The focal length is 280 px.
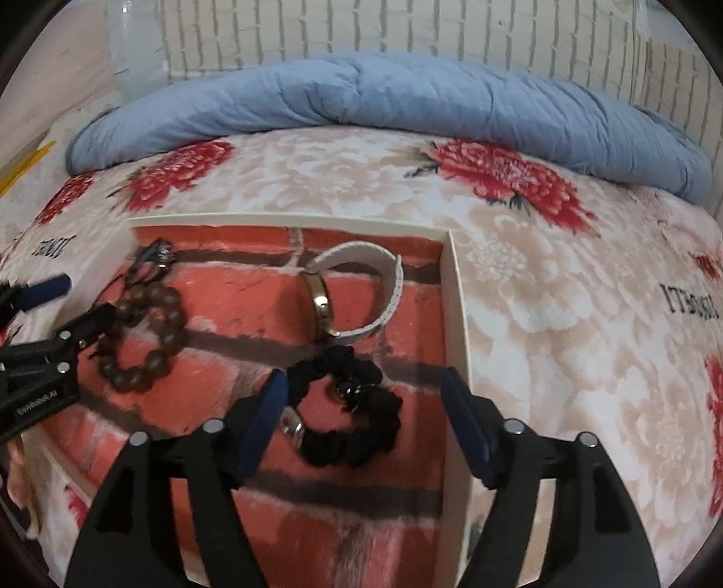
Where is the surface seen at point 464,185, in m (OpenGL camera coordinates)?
(0.123, 0.135, -0.302)

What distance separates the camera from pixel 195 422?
0.133 meters

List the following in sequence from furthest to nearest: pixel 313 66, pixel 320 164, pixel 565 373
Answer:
pixel 313 66 → pixel 320 164 → pixel 565 373

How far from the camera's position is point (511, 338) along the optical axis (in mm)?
175

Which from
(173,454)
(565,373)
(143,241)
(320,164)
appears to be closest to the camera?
(173,454)

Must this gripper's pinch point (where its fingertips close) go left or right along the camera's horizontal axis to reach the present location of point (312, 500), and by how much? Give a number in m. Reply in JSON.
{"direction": "left", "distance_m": 0.026}

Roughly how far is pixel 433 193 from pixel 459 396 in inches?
9.62

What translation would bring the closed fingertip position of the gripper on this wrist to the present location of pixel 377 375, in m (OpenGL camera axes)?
(0.007, -0.006, -0.019)

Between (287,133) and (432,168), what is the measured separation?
288 millimetres

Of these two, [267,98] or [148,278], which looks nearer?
[148,278]

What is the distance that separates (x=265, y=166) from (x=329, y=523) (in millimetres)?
396

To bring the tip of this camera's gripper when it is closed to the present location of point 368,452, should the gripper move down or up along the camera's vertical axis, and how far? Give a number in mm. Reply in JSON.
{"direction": "down", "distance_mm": 38}

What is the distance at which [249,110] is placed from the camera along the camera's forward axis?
0.422 m

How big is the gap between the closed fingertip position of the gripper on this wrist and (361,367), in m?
0.019

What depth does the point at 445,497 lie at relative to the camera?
0.109 meters

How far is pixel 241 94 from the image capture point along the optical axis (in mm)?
404

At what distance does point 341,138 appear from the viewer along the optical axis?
1.340 ft

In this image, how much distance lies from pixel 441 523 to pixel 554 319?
0.534ft

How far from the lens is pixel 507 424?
72 millimetres

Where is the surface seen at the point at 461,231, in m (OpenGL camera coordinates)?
(0.092, 0.060, -0.243)

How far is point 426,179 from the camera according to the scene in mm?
311

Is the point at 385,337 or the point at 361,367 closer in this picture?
the point at 361,367

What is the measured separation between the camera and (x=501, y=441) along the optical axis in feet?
0.225

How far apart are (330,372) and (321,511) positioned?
0.078 metres

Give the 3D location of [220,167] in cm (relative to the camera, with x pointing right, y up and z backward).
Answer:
(-22.2, 20.3, -36.1)

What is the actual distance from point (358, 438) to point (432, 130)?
49.1 cm

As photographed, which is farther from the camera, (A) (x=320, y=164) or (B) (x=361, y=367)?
(A) (x=320, y=164)
